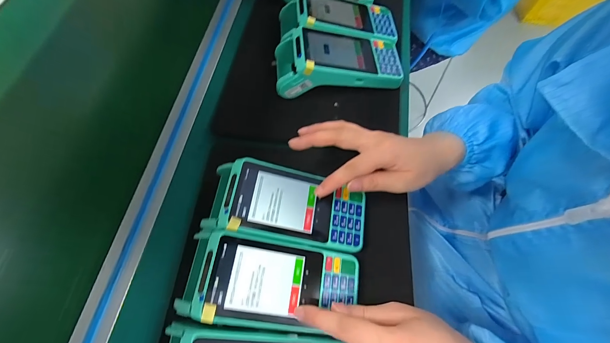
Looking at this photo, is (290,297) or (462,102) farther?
(462,102)

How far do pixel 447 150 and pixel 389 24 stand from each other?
230mm

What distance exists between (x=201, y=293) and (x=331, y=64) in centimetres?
29.0

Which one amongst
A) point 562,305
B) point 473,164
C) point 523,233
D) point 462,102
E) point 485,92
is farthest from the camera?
point 462,102

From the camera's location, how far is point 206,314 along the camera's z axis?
9.10 inches

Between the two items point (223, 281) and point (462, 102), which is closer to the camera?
point (223, 281)

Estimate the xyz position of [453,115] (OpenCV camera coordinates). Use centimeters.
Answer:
(17.8, -6.7, 33.4)

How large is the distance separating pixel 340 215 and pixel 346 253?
0.039m

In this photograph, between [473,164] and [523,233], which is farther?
[473,164]

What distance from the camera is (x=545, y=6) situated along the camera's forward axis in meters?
1.109

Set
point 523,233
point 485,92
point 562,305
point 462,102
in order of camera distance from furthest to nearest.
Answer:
1. point 462,102
2. point 485,92
3. point 523,233
4. point 562,305

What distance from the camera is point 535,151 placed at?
26.7 centimetres

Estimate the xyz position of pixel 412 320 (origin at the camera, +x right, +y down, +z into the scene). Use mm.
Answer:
(83, 114, 214)

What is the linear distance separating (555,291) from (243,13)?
0.593 meters

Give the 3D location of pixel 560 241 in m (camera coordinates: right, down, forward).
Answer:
(0.200, 0.055, 0.219)

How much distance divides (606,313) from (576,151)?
115mm

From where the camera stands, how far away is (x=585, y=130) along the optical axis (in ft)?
0.583

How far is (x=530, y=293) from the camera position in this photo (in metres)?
0.238

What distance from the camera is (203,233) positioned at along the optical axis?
0.279m

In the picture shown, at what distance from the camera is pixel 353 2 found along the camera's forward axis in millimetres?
418

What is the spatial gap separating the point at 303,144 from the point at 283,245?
10.3 centimetres

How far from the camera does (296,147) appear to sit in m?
0.287

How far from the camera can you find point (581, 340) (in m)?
0.192
